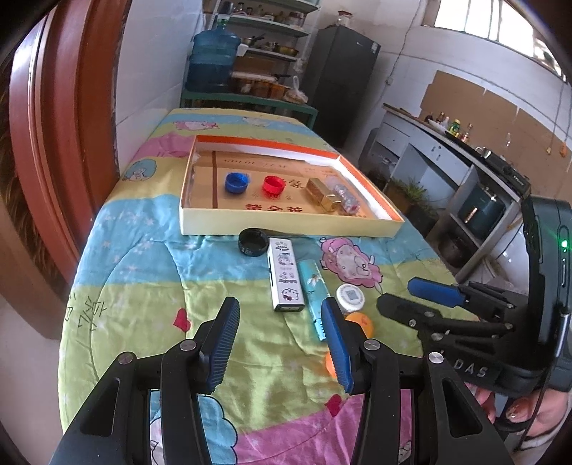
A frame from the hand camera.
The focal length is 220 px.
(1) Of the two, the spot at pixel (154, 366) and the spot at pixel (306, 308), which is closest to the camera?
Solution: The spot at pixel (154, 366).
(2) How far away does the spot at pixel (379, 194) sit from the point where this was shot (centimeters)?
Solution: Approximately 33.5 centimeters.
(3) How far away does the spot at pixel (287, 413) sit from the point where this was shot (centimeters)?
Solution: Approximately 11.7 centimeters.
(4) Estimate depth: the spot at pixel (235, 315). Report lengths in centimeters.
Solution: Approximately 11.0 centimeters.
(5) What's the camera depth reading for the spot at pixel (134, 166) (centimeters)?
Solution: Approximately 27.7 centimeters.
(6) I'm wondering how far the spot at pixel (306, 308) is from the spot at pixel (134, 166). Report lengths in centimeters.
Solution: Approximately 32.4 centimeters.
(7) What depth would a depth sensor at the camera report for the spot at pixel (200, 240) (centimeters)?
Solution: Approximately 20.8 centimeters.
(8) Now find how far the spot at pixel (200, 240) is from the spot at pixel (287, 413). Report lengths in centimeters.
Solution: Approximately 17.1 centimeters.
